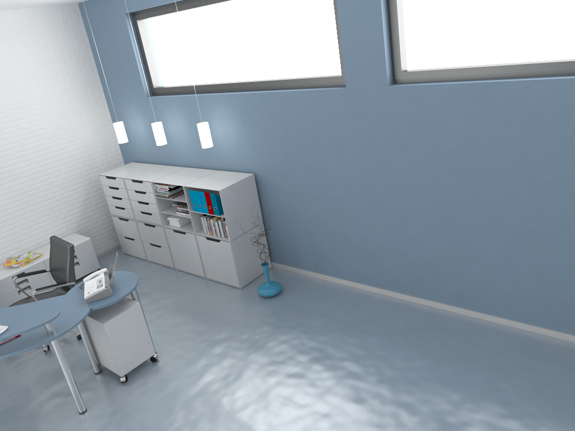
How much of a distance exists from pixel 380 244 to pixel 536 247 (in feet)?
4.48

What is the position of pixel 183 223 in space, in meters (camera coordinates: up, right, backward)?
(-0.09, -1.21, -5.82)

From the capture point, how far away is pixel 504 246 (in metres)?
3.90

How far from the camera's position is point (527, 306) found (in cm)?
398

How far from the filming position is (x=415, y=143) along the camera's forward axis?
13.3 ft

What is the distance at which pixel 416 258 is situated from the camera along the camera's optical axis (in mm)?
4477

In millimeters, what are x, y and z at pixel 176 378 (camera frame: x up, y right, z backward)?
(-1369, -931, -4180)

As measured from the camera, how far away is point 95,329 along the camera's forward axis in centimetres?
417

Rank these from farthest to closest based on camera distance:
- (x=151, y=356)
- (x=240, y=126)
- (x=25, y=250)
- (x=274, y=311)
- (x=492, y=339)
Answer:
(x=25, y=250) → (x=240, y=126) → (x=274, y=311) → (x=151, y=356) → (x=492, y=339)

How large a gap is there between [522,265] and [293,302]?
215 centimetres

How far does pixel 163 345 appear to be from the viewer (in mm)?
4651

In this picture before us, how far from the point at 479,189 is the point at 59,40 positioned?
17.1ft

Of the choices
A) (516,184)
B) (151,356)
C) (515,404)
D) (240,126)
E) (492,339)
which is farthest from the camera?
(240,126)

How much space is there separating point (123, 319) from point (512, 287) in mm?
3186

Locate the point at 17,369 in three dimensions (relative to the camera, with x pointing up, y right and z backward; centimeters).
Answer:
(-145, -254, -467)

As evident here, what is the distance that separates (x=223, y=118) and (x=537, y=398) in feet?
12.7

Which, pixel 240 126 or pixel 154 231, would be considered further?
pixel 154 231

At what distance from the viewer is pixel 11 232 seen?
5.95 meters

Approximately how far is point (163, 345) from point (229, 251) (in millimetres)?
1176

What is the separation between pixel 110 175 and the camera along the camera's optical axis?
6259 millimetres

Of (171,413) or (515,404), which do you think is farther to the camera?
(171,413)

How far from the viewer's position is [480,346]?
3.95m

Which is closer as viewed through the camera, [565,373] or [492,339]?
[565,373]
